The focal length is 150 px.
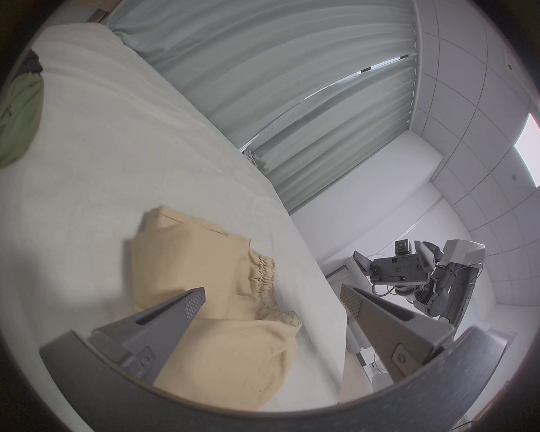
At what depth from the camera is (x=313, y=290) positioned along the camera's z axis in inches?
21.41

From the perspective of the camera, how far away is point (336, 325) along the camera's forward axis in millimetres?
519

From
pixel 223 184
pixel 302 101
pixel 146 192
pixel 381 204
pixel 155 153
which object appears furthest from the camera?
pixel 381 204

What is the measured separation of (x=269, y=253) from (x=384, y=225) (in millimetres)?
2471

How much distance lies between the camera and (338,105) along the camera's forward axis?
3.504 feet

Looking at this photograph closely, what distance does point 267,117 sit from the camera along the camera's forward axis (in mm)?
1037

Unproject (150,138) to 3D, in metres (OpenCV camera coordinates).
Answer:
(-0.242, -0.156, 0.221)

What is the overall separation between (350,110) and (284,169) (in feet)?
3.076

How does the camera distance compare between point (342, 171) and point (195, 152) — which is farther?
point (342, 171)

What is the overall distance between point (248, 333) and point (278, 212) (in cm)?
81.7

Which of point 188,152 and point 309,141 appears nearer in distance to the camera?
point 188,152

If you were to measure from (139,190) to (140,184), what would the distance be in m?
0.012

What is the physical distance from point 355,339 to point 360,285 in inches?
33.83

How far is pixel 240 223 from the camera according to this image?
0.371m

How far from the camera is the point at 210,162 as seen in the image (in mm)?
432

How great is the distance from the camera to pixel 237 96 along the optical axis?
0.830 m

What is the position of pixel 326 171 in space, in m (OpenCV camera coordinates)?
(0.731, -0.584, 1.777)

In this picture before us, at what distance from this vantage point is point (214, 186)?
36.6 centimetres

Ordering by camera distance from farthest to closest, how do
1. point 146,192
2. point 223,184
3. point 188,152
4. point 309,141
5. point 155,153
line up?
1. point 309,141
2. point 223,184
3. point 188,152
4. point 155,153
5. point 146,192

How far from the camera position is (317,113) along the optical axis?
111.1cm

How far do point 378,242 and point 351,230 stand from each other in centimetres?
63.6

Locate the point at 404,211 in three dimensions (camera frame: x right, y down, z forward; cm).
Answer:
(224.4, -8.0, 190.4)
